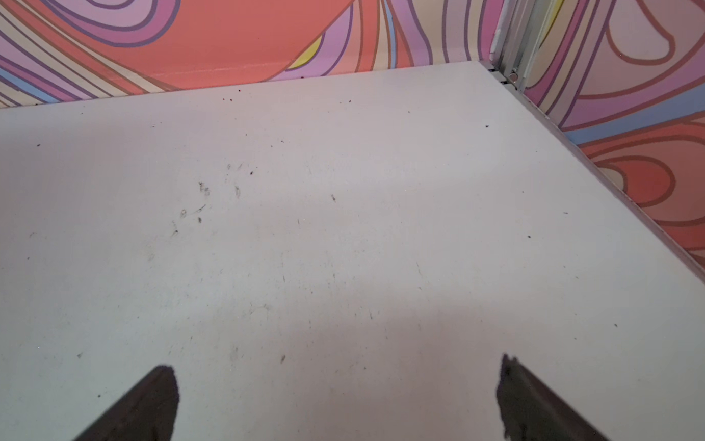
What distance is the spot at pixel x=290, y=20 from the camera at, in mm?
about 362mm
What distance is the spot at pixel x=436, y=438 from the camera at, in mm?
about 164mm
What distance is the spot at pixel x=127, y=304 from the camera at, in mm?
about 198mm
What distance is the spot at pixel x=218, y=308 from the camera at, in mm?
about 199mm
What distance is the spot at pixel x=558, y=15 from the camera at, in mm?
about 367mm
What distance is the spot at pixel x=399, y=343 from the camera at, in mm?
about 190mm
